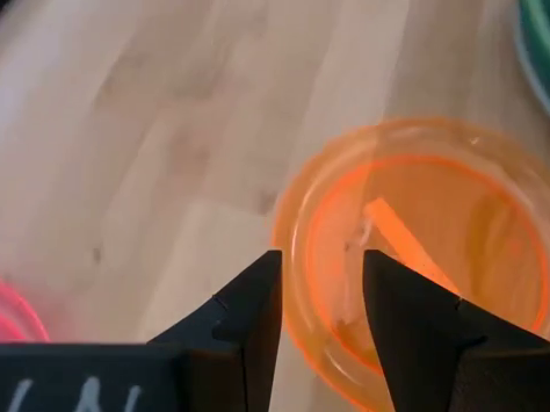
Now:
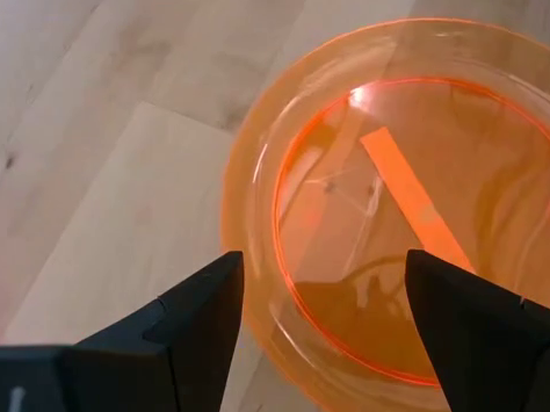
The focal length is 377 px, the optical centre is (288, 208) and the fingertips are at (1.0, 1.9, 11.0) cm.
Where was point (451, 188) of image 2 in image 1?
[438, 239]
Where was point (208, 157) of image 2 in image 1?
[252, 235]
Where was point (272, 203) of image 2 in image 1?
[306, 264]
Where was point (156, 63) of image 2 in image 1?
[200, 165]
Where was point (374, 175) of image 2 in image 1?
[378, 235]
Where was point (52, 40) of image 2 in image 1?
[119, 154]
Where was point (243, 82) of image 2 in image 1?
[270, 174]
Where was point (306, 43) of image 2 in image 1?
[313, 140]
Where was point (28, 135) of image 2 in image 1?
[109, 231]
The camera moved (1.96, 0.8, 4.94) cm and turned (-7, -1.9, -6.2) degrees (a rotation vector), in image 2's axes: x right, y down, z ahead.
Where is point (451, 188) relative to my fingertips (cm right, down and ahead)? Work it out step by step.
Same point in image 1: (438, 239)
Lens distortion: small
Without the rotation = (438, 239) rotated by (7, 1.9, 6.2) degrees = (450, 210)
Parallax in y = 210 − 188 = 22 px
Pixels from centre = 210 − 208 = 2 px
Depth = (focal length × move down − pixels from centre × move ahead) / parallax = (377 × 0.8 − 2 × 4.94) / 22 = (301.6 − 9.88) / 22 = 291.72 / 22 = 13.3 cm
Right of the camera = (x − centre x) × depth / focal length = (451 − 288) × 13.3 / 377 = 5.8 cm
Down from the camera = (y − centre y) × depth / focal length = (188 − 208) × 13.3 / 377 = -0.7 cm
From the fingertips = (right, down, depth) − fingertips = (5.8, -0.7, 13.3) − (1.0, 1.9, 11.0) = (4.8, -2.6, 2.3) cm
Would closing now pinch that exact spot? no
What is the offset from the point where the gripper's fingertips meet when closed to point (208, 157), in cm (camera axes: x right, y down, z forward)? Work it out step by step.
Same point in image 1: (252, 235)
Lens distortion: small
Without the rotation = (252, 235) rotated by (7, 1.9, 6.2) degrees = (264, 186)
Parallax in x = 264 − 208 = 56 px
Pixels from centre = 264 − 288 = -24 px
Depth = (focal length × move right − pixels from centre × move ahead) / parallax = (377 × 1.96 − (-24) × 4.94) / 56 = (738.92 − (-118.56)) / 56 = 857.48 / 56 = 15.3 cm
Right of the camera = (x − centre x) × depth / focal length = (208 − 288) × 15.3 / 377 = -3.2 cm
Down from the camera = (y − centre y) × depth / focal length = (157 − 208) × 15.3 / 377 = -2.1 cm
From the fingertips = (right, down, depth) − fingertips = (-3.2, -2.1, 15.3) − (1.0, 1.9, 11.0) = (-4.2, -4.0, 4.3) cm
Would closing now pinch that exact spot? no
